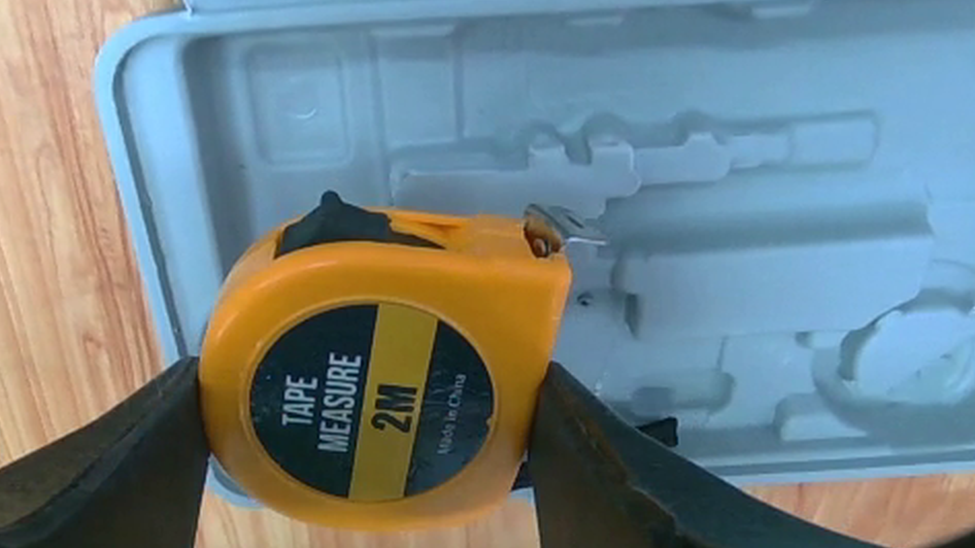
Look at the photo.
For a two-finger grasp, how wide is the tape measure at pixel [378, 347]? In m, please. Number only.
0.054

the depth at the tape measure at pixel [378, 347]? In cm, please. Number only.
12.5

